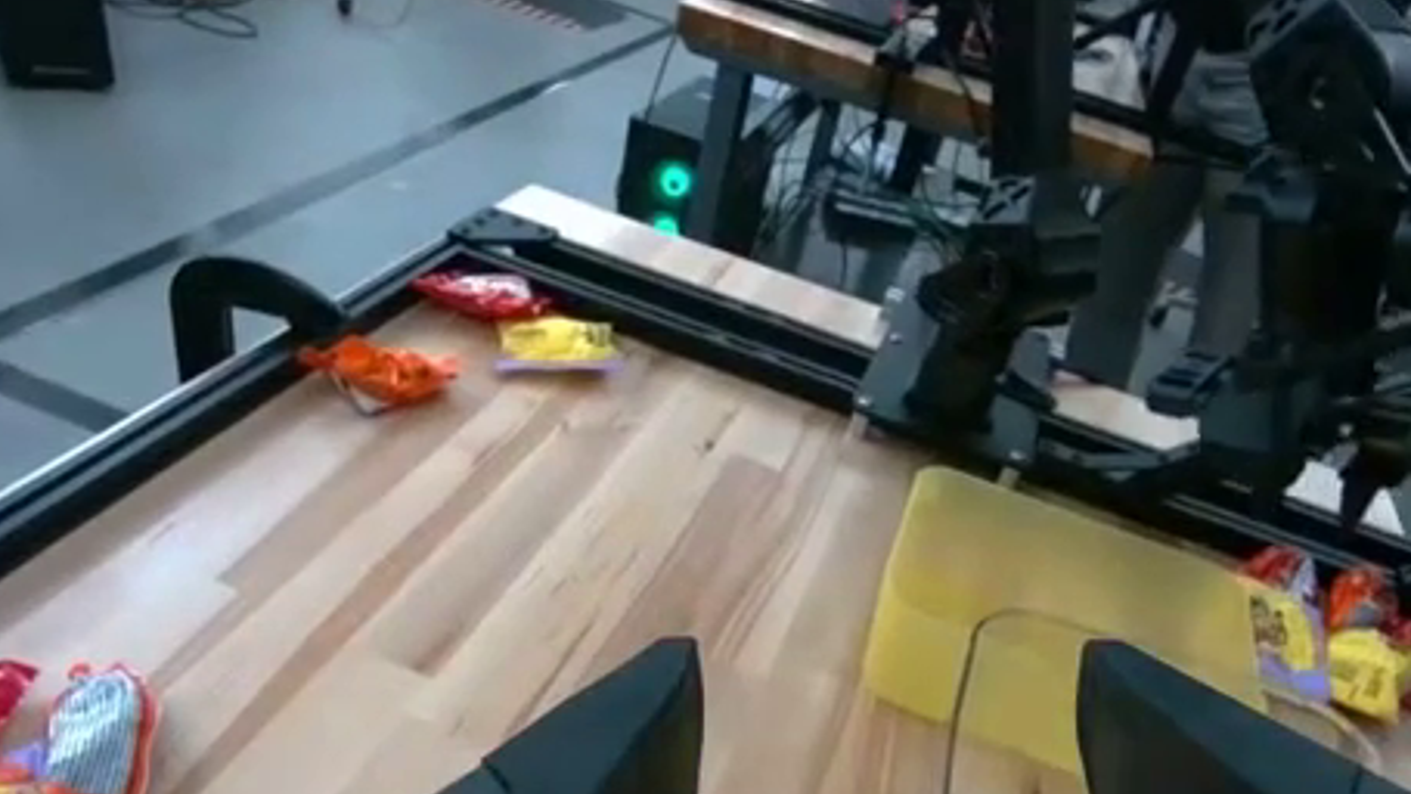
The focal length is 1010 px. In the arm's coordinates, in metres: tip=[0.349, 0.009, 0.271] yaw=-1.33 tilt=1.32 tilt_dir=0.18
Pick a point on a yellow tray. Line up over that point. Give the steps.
Yellow tray: at (1052, 618)
Going straight down, the gripper lands: below the image
Error right in the image ≈ 0.154 m
Error up in the image ≈ 0.284 m
Image right, in the arm's axes = (cos(yaw), sin(yaw)) = (cos(-1.33), sin(-1.33)) = (0.238, -0.971)
Image up, in the arm's axes = (-sin(yaw), cos(yaw)) = (0.971, 0.238)
Move = error right * image right + error up * image up = 0.154 * (0.238, -0.971) + 0.284 * (0.971, 0.238) = (0.312, -0.082) m
Target = tip + move = (0.349, 0.009) + (0.312, -0.082) = (0.661, -0.073) m
Length of the move = sqrt(0.312^2 + (-0.082)^2) = 0.323 m
Lined up to begin with (within 0.02 m)? 0.323 >= 0.02, so no
